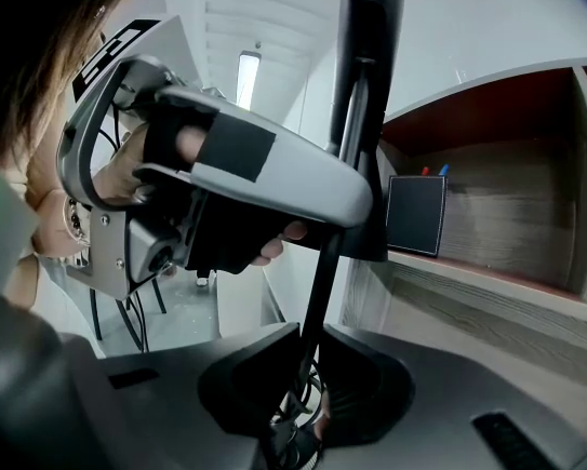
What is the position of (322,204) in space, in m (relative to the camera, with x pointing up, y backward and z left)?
(0.012, -0.062, -0.011)

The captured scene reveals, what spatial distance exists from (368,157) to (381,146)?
0.223 metres

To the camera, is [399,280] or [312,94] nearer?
[399,280]

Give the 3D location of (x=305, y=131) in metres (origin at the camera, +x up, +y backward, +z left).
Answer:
(0.765, -1.101, -0.075)

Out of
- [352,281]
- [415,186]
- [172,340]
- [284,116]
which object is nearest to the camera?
[415,186]

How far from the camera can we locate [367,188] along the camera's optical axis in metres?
0.065

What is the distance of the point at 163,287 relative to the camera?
58.47 inches

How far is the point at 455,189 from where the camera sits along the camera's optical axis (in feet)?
0.668

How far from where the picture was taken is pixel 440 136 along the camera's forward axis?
18.7 centimetres

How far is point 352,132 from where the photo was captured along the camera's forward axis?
89mm

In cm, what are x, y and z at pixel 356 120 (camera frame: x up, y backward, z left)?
(7.4, -8.9, -3.8)

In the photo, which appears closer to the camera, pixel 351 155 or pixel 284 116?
pixel 351 155

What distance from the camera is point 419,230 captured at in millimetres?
192

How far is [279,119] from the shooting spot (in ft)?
7.631

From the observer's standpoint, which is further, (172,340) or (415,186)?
(172,340)

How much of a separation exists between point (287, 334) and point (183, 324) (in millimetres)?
1359

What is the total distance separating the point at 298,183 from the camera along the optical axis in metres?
0.058

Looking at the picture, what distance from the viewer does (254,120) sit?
0.049 metres

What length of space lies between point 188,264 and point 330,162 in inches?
4.16

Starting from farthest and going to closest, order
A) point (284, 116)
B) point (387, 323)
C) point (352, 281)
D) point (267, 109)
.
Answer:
1. point (267, 109)
2. point (284, 116)
3. point (387, 323)
4. point (352, 281)

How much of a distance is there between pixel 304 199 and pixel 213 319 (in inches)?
55.87

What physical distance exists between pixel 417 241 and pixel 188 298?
1.787m
